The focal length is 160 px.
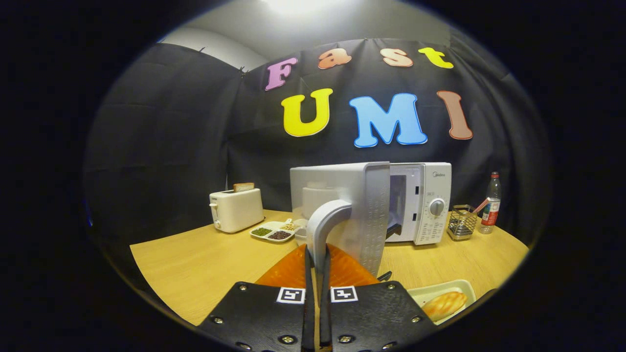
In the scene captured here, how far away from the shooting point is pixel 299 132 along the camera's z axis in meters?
0.798

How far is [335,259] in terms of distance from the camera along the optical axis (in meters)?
0.110

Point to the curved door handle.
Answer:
(324, 225)

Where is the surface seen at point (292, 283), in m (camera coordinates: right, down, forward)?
(-0.015, 0.069, 0.076)

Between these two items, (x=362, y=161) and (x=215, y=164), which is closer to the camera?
(x=362, y=161)

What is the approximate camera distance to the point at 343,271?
91mm

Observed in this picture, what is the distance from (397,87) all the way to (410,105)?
13.4 cm

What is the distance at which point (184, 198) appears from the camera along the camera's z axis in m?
0.681

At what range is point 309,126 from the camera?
2.544 ft

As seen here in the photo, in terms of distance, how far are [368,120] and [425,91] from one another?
1.199ft

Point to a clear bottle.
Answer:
[491, 203]

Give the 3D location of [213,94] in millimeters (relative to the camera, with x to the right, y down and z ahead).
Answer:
(-733, -713, 786)

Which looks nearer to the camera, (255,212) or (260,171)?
(255,212)

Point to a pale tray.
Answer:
(459, 288)

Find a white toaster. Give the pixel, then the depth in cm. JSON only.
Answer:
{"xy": [236, 209], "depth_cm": 52.8}

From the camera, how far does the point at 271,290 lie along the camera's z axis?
0.202 ft

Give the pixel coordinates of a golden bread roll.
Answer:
[443, 305]

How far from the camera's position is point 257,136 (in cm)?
89.3

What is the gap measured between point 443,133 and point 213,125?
1.311 meters

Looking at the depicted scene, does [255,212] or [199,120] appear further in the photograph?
[199,120]

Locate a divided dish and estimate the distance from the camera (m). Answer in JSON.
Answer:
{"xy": [274, 231], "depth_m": 0.507}

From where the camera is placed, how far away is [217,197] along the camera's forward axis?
19.14 inches

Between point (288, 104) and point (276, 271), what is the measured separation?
0.947 meters
